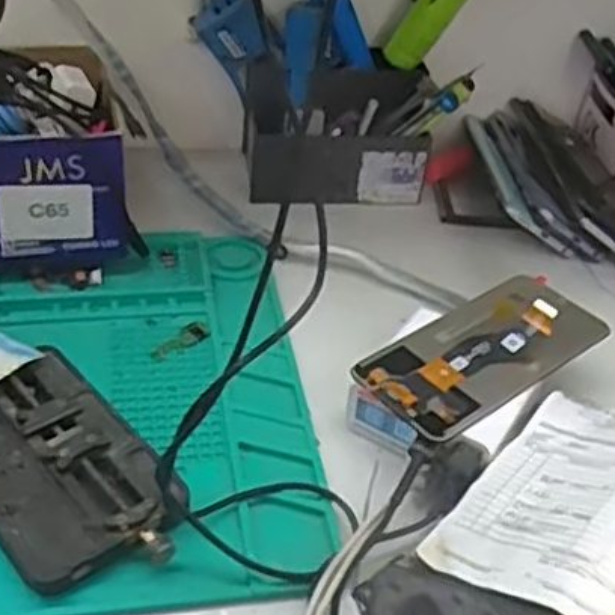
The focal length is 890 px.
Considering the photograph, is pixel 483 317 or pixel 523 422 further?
pixel 483 317

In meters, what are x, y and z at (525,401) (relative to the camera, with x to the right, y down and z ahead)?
(0.124, 0.054, 0.511)

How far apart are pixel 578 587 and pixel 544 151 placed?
43.1 cm

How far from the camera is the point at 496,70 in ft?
2.427

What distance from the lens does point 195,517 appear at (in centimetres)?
45.2

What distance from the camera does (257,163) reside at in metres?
0.682

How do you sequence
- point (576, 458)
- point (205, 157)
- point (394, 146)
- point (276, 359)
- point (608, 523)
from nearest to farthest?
point (608, 523)
point (576, 458)
point (276, 359)
point (394, 146)
point (205, 157)

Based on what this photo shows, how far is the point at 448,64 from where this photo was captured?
2.357 feet

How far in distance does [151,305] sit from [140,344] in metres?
0.037

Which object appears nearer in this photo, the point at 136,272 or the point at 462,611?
the point at 462,611

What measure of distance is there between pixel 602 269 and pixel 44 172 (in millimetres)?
414

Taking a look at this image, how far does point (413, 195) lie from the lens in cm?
72.3

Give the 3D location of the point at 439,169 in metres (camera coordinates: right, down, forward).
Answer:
(0.108, -0.113, 0.730)

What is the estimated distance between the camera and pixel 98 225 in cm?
58.5

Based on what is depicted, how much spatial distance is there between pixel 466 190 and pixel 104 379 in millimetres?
339

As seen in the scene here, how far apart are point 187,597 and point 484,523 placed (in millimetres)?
151

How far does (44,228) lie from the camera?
57.6 cm

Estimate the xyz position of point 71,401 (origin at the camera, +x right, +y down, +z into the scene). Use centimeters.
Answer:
(-13.1, 5.2, 49.4)

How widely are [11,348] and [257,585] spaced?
7.84 inches

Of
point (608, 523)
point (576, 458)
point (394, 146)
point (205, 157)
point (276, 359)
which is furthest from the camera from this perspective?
point (205, 157)

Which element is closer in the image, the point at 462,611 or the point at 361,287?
the point at 462,611

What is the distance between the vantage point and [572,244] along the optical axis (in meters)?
0.680

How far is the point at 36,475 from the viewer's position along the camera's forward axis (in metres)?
0.461
